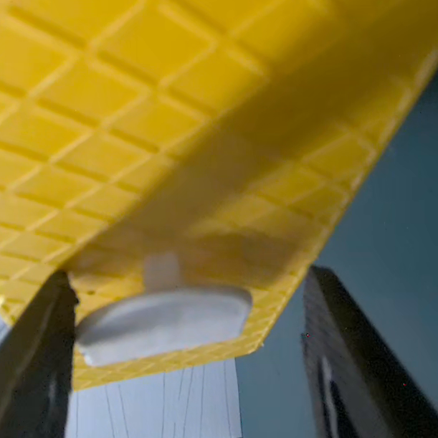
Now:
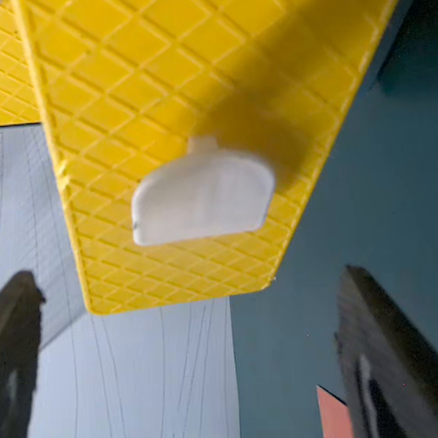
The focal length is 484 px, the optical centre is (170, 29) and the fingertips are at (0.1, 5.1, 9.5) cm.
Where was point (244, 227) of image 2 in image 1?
[218, 339]
